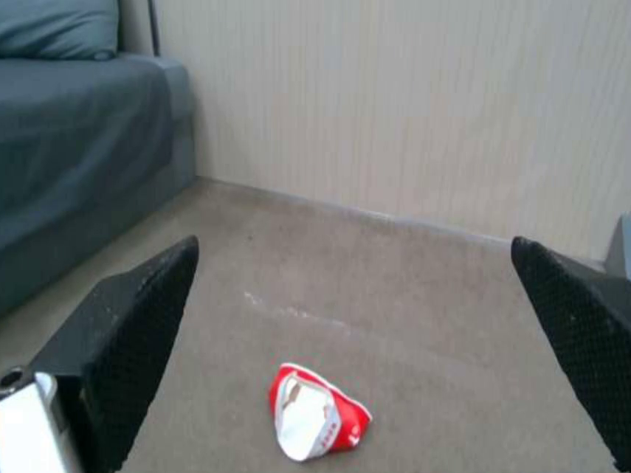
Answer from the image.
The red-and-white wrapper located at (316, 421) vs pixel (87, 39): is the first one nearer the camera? yes
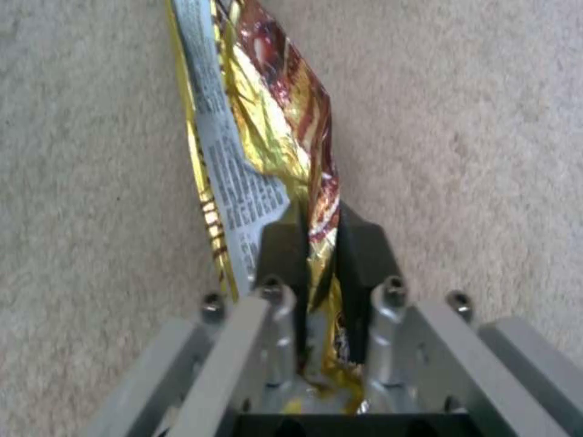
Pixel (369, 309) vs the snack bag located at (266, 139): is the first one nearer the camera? yes
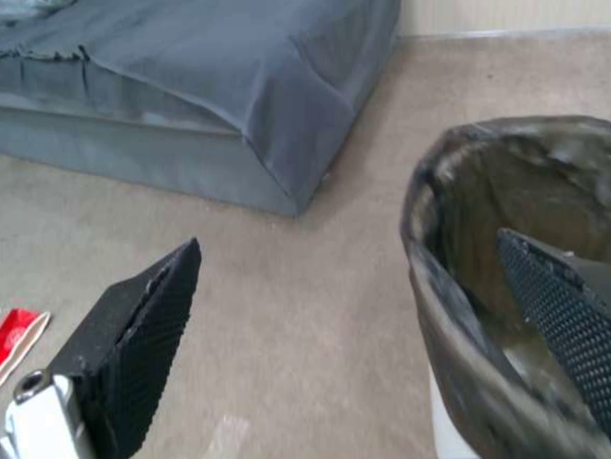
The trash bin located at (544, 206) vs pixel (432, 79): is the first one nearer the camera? yes
